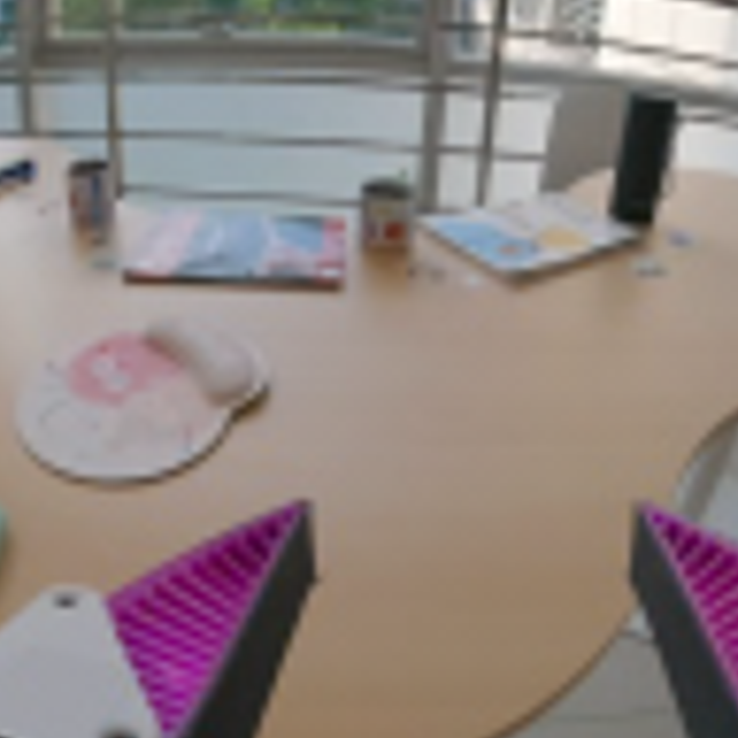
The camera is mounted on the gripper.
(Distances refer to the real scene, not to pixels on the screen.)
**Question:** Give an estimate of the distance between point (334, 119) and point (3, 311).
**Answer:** About 1.660 meters apart.

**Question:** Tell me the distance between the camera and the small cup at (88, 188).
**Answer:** The small cup at (88, 188) sits about 0.883 meters away.

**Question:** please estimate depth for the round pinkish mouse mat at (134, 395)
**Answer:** Depth: 0.605 meters.

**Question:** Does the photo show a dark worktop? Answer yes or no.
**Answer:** No

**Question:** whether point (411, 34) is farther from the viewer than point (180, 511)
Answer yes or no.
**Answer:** Yes

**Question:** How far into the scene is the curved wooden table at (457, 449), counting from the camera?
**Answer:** Roughly 0.571 meters from the viewpoint.

